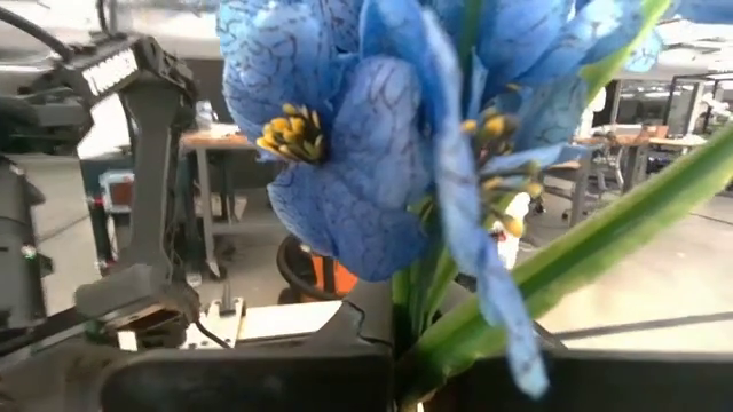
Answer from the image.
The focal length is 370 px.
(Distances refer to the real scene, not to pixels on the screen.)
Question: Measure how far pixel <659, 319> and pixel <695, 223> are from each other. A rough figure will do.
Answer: 2.6 m

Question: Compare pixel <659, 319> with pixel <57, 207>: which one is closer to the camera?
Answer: pixel <659, 319>

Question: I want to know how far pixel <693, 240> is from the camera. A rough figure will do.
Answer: 3.5 m

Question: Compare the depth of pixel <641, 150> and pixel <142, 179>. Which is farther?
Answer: pixel <641, 150>

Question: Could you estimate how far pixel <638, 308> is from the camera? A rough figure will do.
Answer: 2.3 m

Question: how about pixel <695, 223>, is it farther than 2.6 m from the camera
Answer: yes

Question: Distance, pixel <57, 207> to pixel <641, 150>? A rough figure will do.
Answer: 5.5 m

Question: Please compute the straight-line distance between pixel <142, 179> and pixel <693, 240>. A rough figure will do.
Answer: 4.6 m

